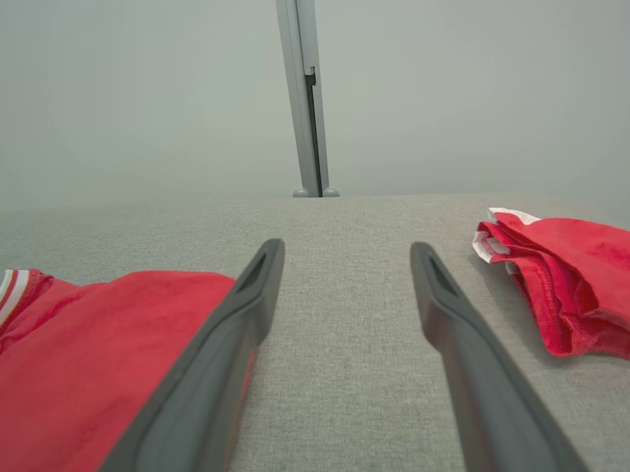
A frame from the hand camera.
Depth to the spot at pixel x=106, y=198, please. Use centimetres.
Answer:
It's roughly 86.1 cm from the lens.
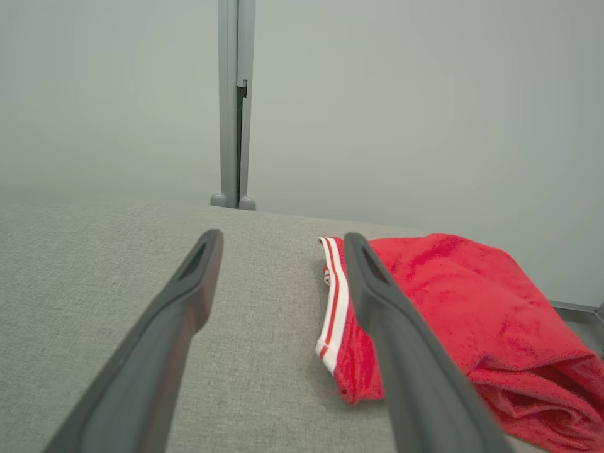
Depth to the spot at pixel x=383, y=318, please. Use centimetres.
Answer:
It's roughly 8.0 cm from the lens.
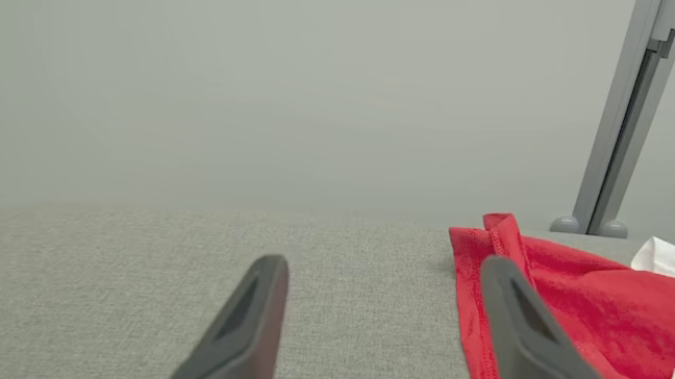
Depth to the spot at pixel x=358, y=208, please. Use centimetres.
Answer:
It's roughly 73.6 cm from the lens.
